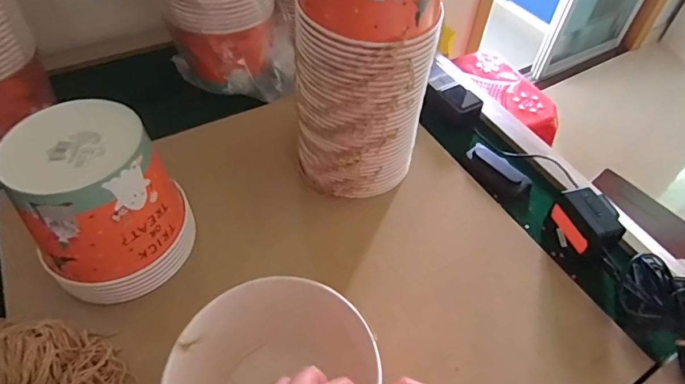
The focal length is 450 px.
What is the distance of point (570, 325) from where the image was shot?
538 mm

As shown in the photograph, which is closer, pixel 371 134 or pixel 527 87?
pixel 371 134

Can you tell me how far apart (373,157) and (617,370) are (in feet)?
1.19

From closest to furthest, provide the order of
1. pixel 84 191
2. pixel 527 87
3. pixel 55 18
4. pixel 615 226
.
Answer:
pixel 84 191, pixel 615 226, pixel 55 18, pixel 527 87

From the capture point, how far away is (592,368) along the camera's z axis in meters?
0.51

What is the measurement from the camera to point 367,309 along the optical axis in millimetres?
553

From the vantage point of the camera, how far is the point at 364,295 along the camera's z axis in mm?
561

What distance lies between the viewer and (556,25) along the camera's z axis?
6.453ft

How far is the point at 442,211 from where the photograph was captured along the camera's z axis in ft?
2.00

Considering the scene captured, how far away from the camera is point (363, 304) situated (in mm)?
556

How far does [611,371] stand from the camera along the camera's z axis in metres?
0.51

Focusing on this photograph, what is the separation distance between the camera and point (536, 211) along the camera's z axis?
0.64 m

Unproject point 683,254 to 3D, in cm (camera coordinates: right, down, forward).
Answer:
(78.7, 14.1, 102.9)

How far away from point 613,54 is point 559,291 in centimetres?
233.0

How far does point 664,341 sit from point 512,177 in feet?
0.85

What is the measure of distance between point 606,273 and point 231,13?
601mm

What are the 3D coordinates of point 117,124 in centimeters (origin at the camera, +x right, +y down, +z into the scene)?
(-23.0, -7.1, 46.6)

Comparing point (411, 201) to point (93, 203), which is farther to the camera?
point (411, 201)

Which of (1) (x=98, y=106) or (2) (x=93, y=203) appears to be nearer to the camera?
(2) (x=93, y=203)

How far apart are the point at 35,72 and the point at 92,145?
0.26m

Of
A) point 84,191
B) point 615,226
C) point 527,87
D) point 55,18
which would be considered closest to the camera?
point 84,191

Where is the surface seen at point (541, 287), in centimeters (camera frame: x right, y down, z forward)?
(24.7, 11.7, 55.9)

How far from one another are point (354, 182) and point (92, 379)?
1.164ft
